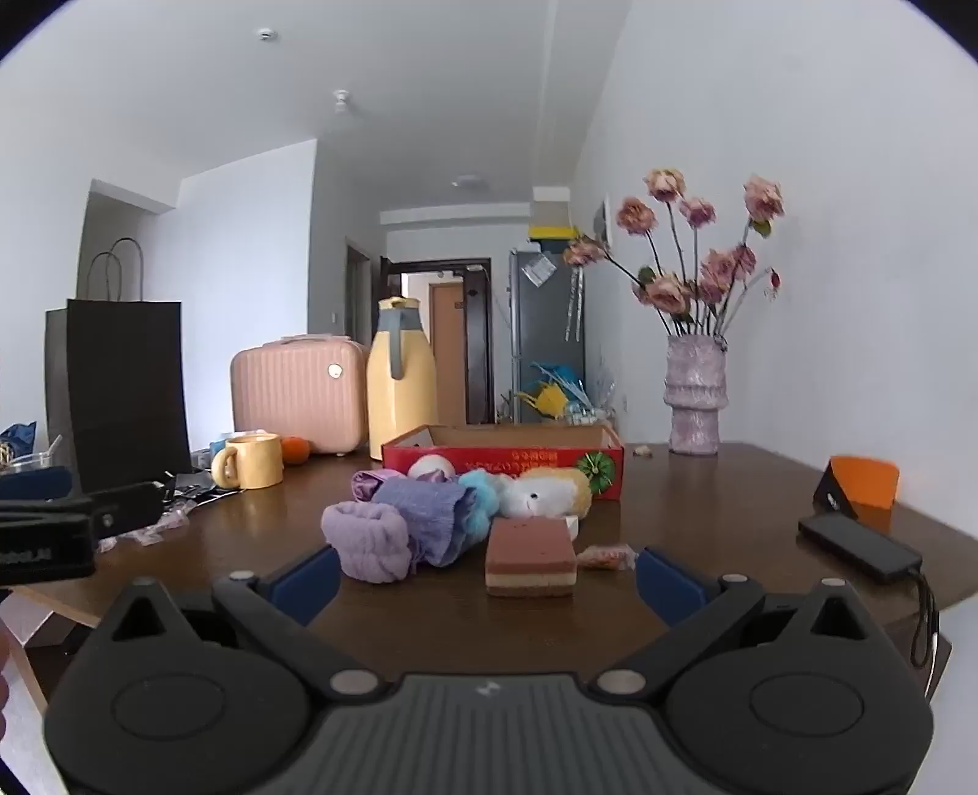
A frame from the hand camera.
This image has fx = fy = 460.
To decrease the gap between the layered brown sponge and the yellow mug by moving only the layered brown sponge, do I sweep it left or right in the image?
left
If the yellow mug were stacked directly on top of the layered brown sponge, which way would the yellow mug have to shift sideways in the image: left or right?
right
If a fog effect that thickens with distance were added to this image, which of the yellow mug or the layered brown sponge would look more washed out?
the yellow mug
Would `dist(the layered brown sponge) < dist(the yellow mug)` evaluate to true, with dist measured from the camera?
yes
